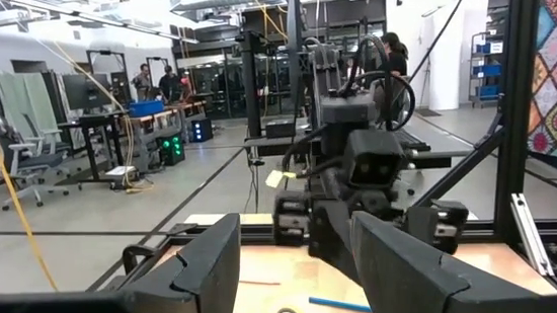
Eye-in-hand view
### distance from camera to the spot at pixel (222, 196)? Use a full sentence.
In camera coordinates, the spot at pixel (222, 196) has a depth of 3.58 m.

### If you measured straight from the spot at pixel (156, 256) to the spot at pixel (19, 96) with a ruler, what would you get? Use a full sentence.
Going straight from the spot at pixel (156, 256) to the spot at pixel (19, 96) covers 4.91 m.

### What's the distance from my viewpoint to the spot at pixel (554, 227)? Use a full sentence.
The spot at pixel (554, 227) appears at a camera distance of 0.69 m.

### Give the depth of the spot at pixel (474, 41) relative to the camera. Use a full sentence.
The spot at pixel (474, 41) is at a depth of 5.48 m.

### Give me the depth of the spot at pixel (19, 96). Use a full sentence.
Relative to the camera, the spot at pixel (19, 96) sits at a depth of 4.26 m.

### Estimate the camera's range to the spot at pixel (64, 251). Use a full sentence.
The distance from the camera to the spot at pixel (64, 251) comes out to 2.58 m.

